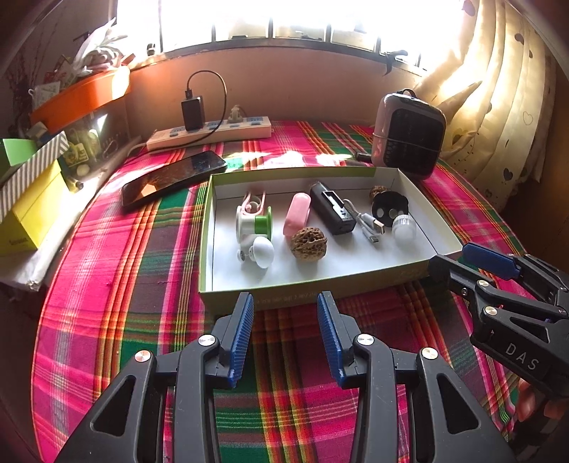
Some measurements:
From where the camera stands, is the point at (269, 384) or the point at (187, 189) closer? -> The point at (269, 384)
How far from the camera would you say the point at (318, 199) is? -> 225 mm
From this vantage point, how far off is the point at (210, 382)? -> 64 mm
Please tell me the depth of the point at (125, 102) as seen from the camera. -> 363 mm
